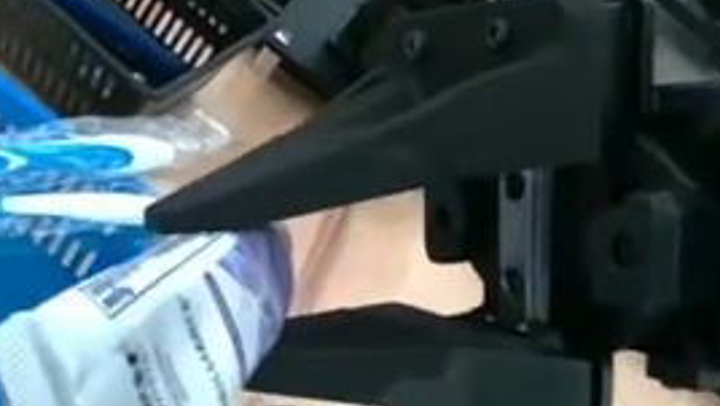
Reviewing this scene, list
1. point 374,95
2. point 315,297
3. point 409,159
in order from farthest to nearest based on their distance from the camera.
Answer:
point 315,297, point 374,95, point 409,159

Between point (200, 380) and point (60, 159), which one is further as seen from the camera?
point (60, 159)

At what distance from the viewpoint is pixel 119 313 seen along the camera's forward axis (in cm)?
11.4

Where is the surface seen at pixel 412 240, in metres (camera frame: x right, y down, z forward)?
(0.027, 0.021, 0.485)

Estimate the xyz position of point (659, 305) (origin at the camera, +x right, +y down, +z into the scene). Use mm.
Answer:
(56, 20, 174)

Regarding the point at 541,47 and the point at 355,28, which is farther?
the point at 355,28

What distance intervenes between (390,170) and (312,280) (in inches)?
10.48

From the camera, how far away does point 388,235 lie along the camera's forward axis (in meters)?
0.475

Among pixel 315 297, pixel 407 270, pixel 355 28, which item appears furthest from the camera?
pixel 355 28

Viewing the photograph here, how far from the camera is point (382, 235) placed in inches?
18.56

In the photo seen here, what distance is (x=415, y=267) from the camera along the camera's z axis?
0.470 m

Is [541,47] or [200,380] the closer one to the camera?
[200,380]

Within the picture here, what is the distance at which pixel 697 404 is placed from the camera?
54.7 centimetres

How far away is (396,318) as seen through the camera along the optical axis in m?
0.183

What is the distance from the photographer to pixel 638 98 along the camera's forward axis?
173 millimetres

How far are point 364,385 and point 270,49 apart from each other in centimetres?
35.5

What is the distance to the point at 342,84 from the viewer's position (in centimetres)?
49.8

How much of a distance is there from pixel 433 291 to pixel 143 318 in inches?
14.08

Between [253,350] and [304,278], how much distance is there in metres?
0.276

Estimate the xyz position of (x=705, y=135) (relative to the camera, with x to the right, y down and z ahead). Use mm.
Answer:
(62, -12, 173)

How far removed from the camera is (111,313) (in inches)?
4.46

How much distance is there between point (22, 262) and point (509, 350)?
0.219m

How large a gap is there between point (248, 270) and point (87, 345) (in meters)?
0.044
